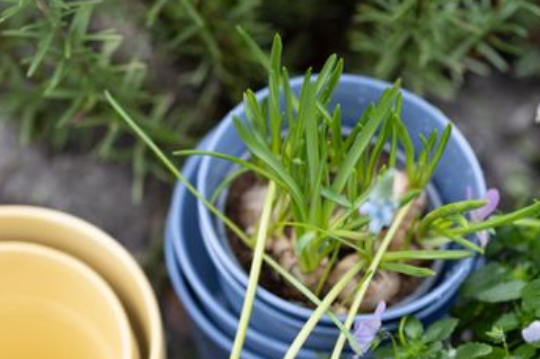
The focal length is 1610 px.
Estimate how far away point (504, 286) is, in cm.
74.7
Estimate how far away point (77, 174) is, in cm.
94.0
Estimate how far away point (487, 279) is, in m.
0.77
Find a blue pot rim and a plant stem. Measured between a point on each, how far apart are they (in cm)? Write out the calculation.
Blue pot rim: pixel (272, 297), depth: about 75.4 cm
Plant stem: pixel (245, 311), depth: about 72.0 cm
Difference across the image: about 1.4 cm
Depth difference = 75.4 - 72.0 = 3.4 cm
Distance = sqrt(difference across the image^2 + depth difference^2) = sqrt(1.4^2 + 3.4^2) = 3.7 cm
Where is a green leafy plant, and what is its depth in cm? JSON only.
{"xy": [327, 228], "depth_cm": 74.4}
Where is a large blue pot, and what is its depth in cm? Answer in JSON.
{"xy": [353, 104], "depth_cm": 80.1}
